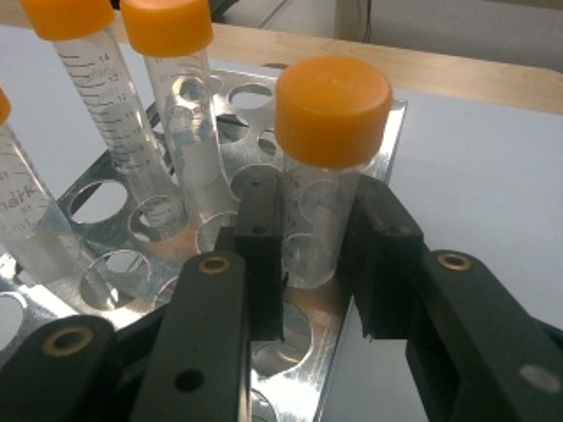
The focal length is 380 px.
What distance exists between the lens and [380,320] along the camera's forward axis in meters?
0.081

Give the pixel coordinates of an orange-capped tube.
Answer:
(326, 176)

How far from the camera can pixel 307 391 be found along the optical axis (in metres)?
0.086

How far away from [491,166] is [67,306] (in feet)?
0.767

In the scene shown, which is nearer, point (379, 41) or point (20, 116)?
point (20, 116)

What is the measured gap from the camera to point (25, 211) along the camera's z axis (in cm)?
9.1

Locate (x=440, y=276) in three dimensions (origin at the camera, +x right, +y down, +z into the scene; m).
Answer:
(0.029, 0.012, 0.069)

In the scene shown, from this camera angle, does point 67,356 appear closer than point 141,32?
Yes

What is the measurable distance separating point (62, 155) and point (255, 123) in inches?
6.71

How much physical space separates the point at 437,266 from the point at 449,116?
0.734 feet

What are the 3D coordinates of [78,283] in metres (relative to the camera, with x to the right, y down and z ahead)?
(-0.057, 0.020, 0.107)

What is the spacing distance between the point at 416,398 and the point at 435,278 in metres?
0.109

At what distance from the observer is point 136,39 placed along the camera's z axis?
3.77 inches

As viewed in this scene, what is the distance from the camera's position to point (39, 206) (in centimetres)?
9.4

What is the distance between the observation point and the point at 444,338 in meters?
0.063

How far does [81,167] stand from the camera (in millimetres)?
245

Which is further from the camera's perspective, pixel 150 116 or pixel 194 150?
pixel 150 116

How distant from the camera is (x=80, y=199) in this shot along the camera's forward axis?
12.9 centimetres
